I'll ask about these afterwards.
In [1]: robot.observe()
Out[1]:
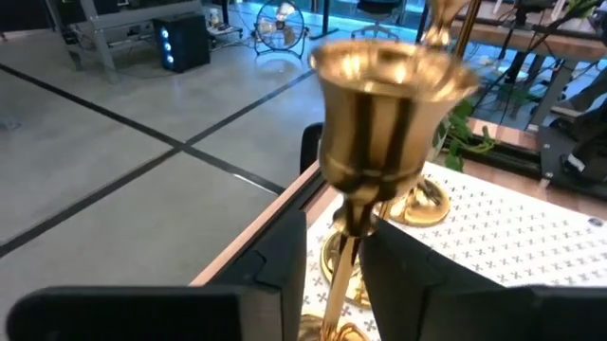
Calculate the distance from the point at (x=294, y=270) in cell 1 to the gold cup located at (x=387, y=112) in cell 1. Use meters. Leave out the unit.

0.04

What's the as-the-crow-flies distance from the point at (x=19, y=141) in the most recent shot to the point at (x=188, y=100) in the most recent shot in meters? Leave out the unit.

1.15

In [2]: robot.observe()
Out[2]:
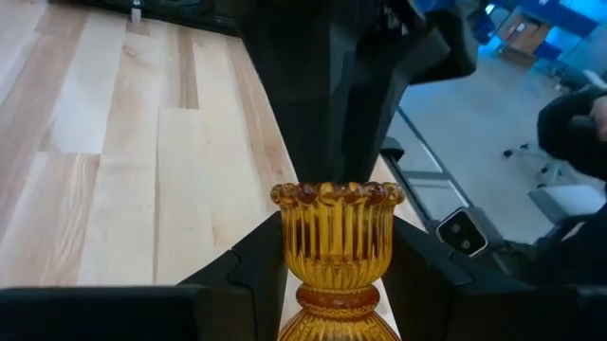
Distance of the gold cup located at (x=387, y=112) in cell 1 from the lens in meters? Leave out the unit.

0.06

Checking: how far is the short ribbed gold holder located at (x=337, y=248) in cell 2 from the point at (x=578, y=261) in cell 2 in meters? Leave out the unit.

0.62

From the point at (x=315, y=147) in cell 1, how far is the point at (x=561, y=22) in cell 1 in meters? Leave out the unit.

1.52

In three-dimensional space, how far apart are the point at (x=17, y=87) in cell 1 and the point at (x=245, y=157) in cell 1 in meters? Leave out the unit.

2.36

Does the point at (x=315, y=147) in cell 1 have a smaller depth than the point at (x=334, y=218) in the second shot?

no

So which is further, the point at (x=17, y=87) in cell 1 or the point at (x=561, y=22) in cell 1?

point at (x=17, y=87) in cell 1

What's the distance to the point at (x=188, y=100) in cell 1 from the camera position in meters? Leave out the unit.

2.61

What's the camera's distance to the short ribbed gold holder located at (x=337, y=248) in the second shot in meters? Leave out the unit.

0.08

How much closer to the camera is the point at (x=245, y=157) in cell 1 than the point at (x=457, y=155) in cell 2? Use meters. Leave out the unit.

0.54

